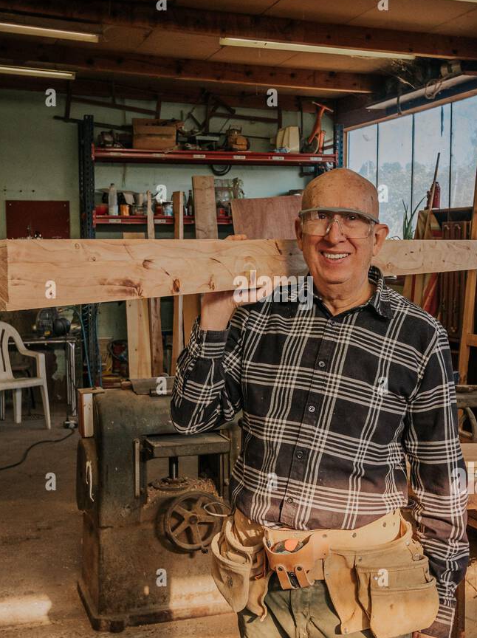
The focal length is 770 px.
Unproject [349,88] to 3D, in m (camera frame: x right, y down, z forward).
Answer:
(1.24, -2.57, 8.54)

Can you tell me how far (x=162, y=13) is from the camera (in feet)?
20.6

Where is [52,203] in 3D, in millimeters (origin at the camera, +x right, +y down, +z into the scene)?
(-2112, -1312, 8850)

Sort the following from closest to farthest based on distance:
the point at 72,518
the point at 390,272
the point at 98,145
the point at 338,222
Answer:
1. the point at 338,222
2. the point at 390,272
3. the point at 72,518
4. the point at 98,145

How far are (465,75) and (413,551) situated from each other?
619 centimetres

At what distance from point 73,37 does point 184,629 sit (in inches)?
190

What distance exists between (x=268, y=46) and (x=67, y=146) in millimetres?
2968

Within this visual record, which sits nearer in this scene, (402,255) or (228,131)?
(402,255)

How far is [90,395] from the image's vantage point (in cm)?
382

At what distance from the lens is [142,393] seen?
3745 millimetres

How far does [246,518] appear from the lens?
1.90 meters

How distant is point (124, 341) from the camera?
890cm

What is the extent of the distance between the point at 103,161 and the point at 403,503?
748 centimetres

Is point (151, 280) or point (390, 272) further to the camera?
point (390, 272)

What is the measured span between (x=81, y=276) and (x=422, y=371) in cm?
82

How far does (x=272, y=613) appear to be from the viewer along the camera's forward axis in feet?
6.00

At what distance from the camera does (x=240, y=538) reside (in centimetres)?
188

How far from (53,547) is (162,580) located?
121cm

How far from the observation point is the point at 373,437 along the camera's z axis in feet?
5.93

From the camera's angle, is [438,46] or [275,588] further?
[438,46]

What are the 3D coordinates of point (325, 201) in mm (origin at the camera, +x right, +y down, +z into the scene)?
(206, -277, 1803)

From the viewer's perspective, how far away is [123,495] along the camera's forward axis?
3606 mm

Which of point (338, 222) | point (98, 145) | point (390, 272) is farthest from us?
point (98, 145)
